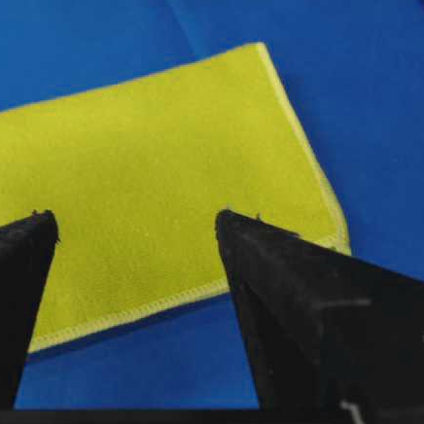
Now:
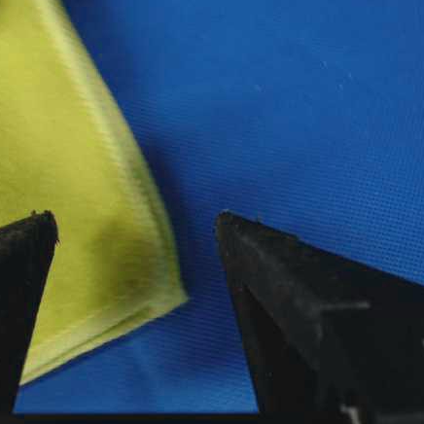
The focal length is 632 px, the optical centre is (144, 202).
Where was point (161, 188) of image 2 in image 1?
[337, 198]
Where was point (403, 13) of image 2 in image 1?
out of view
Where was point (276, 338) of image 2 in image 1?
on the gripper
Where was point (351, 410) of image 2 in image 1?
on the gripper
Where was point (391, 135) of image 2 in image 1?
out of view
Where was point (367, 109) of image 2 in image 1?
out of view
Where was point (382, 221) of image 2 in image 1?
out of view
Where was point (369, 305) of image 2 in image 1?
on the gripper
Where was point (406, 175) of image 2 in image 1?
out of view
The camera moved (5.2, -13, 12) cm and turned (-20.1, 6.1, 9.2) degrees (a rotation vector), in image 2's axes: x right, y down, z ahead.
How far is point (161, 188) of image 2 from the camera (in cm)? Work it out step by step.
Same point in image 1: (337, 198)
Lens distortion: small
With the camera's turn undone = (337, 198) rotated by (20.1, -6.1, -9.2) degrees = (255, -58)
Disparity in y = -58 − 188 = -246 px
Pixels from centre = -58 − 202 = -260 px
Depth = (focal length × move down − pixels from centre × move ahead) / disparity = (632 × (-13) − (-260) × 12) / (-246) = (-8216 − (-3120)) / (-246) = -5096 / (-246) = 20.7 cm
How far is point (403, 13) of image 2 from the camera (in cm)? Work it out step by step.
Same point in image 1: out of view, so can't triangulate
Depth ≈ 22.3 cm
